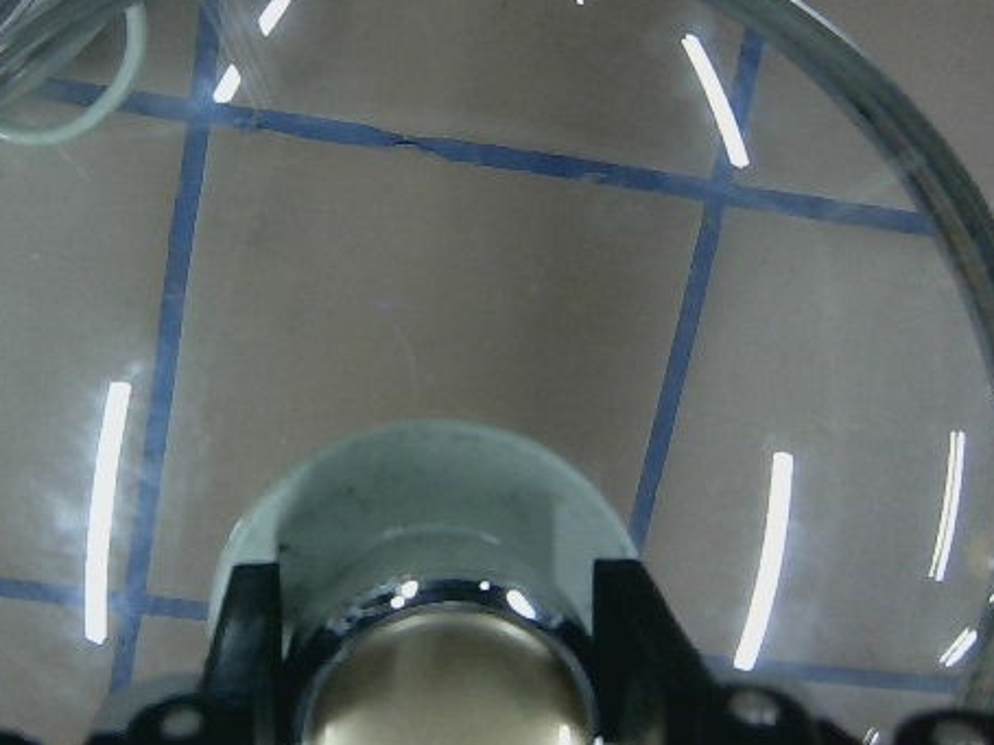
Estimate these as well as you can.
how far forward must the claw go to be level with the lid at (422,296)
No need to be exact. roughly 31 cm
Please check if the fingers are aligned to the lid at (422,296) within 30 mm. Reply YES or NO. YES
